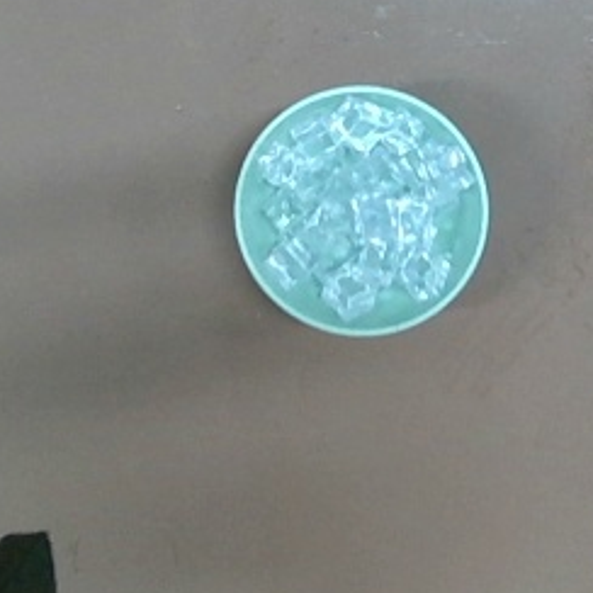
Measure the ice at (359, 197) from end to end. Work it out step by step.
Actual span ≈ 11.6 cm
Endpoints: (331, 307), (384, 103)
Apparent span = sqrt((384 - 331)^2 + (307 - 103)^2) = 211 px
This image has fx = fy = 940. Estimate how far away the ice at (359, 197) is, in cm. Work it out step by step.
Distance = focal length * actual span / apparent span = 940 * 11.6 / 211 = 51.7 cm
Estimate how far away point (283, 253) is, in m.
0.511
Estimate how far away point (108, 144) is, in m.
0.546
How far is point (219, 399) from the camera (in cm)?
57.3
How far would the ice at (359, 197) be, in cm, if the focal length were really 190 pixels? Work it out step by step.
Distance = focal length * actual span / apparent span = 190 * 11.6 / 211 = 10.4 cm
